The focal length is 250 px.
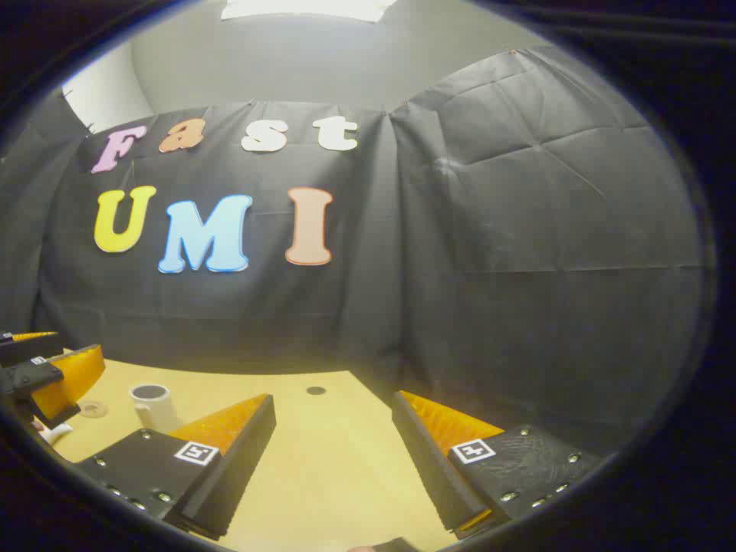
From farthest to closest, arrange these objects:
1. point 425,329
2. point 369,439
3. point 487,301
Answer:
point 425,329 → point 487,301 → point 369,439

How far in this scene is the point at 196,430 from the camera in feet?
0.238

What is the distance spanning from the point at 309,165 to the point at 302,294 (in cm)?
57.3

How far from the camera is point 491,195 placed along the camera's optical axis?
0.592m

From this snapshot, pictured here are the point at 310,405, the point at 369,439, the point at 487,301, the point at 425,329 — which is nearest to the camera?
the point at 369,439

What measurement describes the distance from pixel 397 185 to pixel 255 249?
0.612 metres

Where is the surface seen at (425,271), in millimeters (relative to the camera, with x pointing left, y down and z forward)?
(-185, -19, 778)

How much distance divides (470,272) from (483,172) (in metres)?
0.341

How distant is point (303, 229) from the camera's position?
2.653 ft

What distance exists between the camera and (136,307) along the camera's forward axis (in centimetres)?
57.8

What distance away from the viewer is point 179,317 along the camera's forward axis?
642 millimetres

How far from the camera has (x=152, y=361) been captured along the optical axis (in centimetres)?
56.9

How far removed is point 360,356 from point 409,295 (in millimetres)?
301

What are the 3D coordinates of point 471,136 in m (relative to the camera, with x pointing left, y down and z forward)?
(-0.359, -0.522, 0.641)

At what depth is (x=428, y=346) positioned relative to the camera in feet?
2.375

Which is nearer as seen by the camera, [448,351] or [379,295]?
[448,351]

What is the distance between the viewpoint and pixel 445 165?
72.9 centimetres

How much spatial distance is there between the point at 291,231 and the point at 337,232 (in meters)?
0.165

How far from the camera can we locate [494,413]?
0.487 meters

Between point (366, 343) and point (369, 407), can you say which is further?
point (366, 343)

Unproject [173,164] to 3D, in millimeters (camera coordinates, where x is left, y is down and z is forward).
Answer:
(778, -542, 674)

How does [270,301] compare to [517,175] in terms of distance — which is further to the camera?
[270,301]

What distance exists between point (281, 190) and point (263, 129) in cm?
40.2
